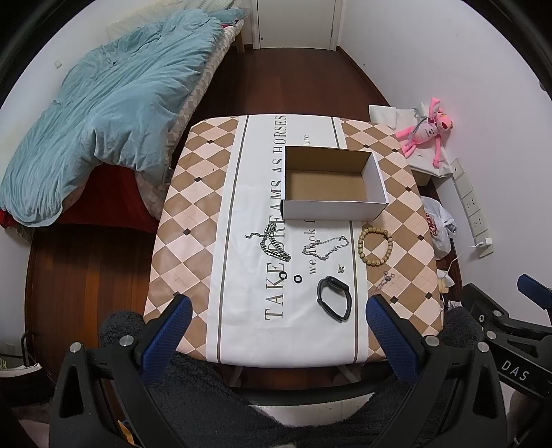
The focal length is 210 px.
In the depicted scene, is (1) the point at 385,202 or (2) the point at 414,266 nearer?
(1) the point at 385,202

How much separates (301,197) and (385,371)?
1.400ft

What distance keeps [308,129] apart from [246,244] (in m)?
0.326

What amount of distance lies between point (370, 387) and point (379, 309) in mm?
346

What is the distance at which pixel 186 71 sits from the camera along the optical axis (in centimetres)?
49.4

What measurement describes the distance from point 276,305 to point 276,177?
0.247 metres

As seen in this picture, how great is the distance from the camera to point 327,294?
1.091 feet

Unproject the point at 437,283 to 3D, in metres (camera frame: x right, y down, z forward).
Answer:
(0.322, 0.099, 0.327)

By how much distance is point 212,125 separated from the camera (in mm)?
489

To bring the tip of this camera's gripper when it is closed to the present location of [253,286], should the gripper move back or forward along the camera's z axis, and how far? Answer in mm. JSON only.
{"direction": "forward", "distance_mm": 208}

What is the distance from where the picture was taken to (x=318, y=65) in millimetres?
1461

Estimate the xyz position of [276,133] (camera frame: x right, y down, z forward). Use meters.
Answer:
(-0.002, -0.244, 0.470)

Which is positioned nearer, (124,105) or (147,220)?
(124,105)

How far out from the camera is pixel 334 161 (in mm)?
393

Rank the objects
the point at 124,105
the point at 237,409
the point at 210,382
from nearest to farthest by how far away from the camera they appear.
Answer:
the point at 237,409, the point at 210,382, the point at 124,105

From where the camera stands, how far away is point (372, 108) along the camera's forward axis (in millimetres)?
889

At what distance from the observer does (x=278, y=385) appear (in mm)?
621

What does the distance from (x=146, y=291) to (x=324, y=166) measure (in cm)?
82.9

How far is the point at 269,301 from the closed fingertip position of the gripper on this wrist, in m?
0.212

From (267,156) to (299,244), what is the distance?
210mm

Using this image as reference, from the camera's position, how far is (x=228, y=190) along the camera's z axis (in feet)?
1.338

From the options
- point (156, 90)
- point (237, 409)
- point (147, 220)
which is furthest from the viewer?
point (147, 220)

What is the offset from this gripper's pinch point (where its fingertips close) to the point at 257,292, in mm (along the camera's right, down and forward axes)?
(-33, 59, 204)

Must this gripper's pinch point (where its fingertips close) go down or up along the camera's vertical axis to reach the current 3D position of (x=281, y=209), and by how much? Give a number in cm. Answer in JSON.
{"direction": "up", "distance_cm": 7.6}

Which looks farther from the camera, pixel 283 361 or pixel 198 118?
pixel 198 118

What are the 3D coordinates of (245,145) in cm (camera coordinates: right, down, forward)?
(-7.4, -20.4, 45.4)

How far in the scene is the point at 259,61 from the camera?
4.889 feet
